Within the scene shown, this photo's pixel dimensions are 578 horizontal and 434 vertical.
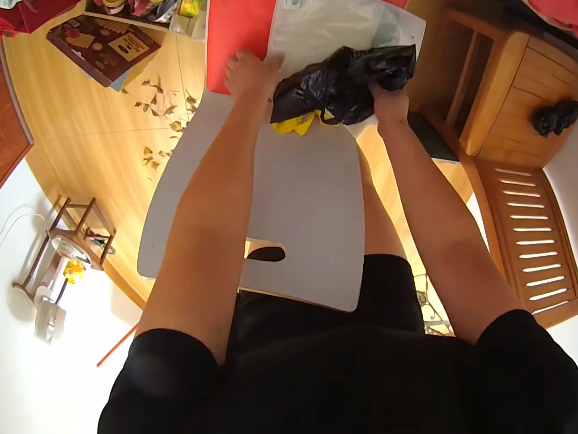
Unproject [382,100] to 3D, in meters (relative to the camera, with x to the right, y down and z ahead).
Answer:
(0.167, -0.210, 0.446)

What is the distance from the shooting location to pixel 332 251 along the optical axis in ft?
1.377

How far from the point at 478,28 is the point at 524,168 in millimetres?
469

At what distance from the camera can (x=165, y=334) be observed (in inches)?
7.87

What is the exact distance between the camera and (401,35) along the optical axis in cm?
41.1

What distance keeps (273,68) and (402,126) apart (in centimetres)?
24.7

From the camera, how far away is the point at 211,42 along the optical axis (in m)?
0.468

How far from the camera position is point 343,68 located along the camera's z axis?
46.0 centimetres

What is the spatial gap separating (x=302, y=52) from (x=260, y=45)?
0.277 feet

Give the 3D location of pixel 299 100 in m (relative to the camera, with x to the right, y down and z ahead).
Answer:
(0.017, -0.221, 0.497)

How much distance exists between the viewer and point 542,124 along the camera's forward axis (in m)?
0.466

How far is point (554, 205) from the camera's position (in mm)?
577

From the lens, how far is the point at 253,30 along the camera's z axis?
0.437 m

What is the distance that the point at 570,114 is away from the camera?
44.4 cm

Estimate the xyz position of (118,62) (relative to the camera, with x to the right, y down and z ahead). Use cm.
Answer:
(-55.4, -46.6, 64.5)
